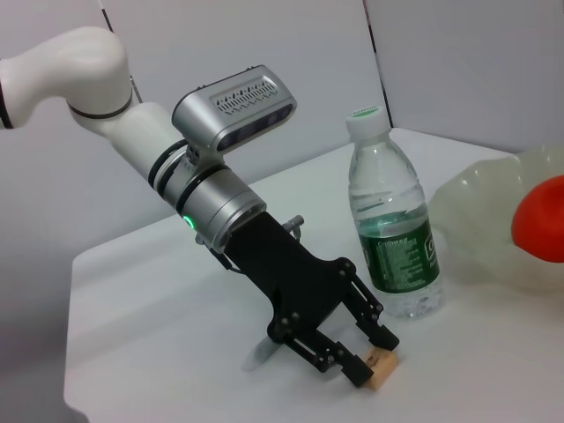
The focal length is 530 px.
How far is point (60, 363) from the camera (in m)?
0.905
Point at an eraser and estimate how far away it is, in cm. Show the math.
Pixel: (381, 365)
Opposite edges: (378, 389), (384, 349)
Span in pixels = √((384 − 378)² + (389 − 349)²) = 40 px
Real span ≈ 3.2 cm
Distance from the camera = focal length × real span / span in pixels = 530 × 3.2 / 40 = 42.4 cm
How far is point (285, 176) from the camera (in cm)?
89.7
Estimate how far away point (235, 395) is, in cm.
43.4
